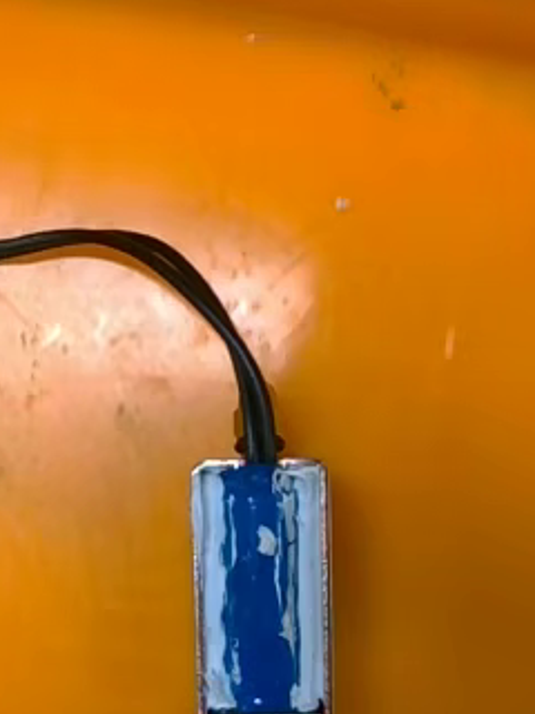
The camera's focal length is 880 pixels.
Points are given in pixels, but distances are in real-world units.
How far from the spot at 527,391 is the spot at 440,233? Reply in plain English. Straight-line distance, the spot at 440,233 to the spot at 527,391: 2.4 centimetres.
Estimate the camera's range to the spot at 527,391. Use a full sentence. From the viewpoint of this photo, the spot at 527,391 is 11.2 centimetres away.
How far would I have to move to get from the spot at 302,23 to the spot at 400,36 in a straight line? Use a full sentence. Going straight from the spot at 302,23 to the spot at 400,36 covers 1.4 centimetres.
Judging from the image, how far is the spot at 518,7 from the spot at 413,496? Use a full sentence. Measured in 3D, the distance from the spot at 518,7 to the spot at 413,496 is 6.2 centimetres.
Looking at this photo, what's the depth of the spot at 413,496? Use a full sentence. The spot at 413,496 appears at a camera distance of 11.1 centimetres.
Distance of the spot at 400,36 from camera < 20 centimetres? Yes.
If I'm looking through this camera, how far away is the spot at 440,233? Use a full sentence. From the look of it, the spot at 440,233 is 11.6 centimetres from the camera.
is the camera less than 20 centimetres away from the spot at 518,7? Yes.
